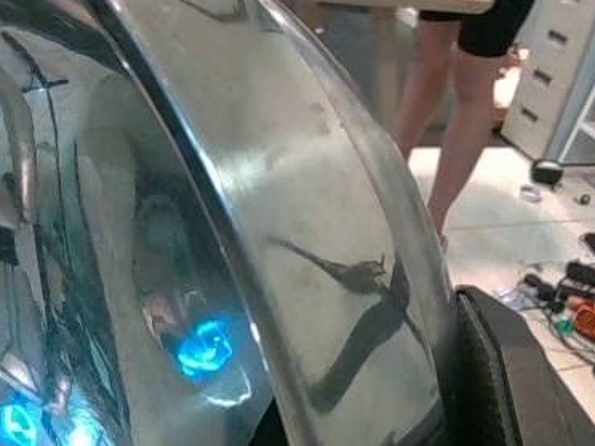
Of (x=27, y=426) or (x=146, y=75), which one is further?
(x=27, y=426)

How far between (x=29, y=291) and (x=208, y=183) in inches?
5.06

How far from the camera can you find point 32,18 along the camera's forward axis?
12.6 centimetres

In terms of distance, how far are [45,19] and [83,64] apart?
0.011 m

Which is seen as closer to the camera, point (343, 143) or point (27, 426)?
point (343, 143)

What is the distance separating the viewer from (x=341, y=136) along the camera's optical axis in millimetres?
72

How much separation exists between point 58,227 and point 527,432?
126mm

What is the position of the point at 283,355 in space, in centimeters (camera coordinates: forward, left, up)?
(5.9, 0.1, -1.2)

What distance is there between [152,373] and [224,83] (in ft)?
0.357

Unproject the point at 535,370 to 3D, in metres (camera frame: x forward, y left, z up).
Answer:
(0.075, -0.028, -0.017)

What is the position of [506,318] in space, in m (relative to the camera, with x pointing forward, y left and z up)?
(0.084, -0.028, -0.013)

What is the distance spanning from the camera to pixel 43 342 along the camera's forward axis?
0.173 meters

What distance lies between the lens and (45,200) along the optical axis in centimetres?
15.8

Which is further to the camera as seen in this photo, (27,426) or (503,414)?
(27,426)

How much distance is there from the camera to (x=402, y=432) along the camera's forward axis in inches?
2.65

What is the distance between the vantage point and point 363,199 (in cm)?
7.0

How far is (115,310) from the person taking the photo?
0.520 feet

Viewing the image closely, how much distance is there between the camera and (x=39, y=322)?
0.172 m

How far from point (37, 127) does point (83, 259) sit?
0.108ft

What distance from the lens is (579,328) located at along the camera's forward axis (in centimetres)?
143.3
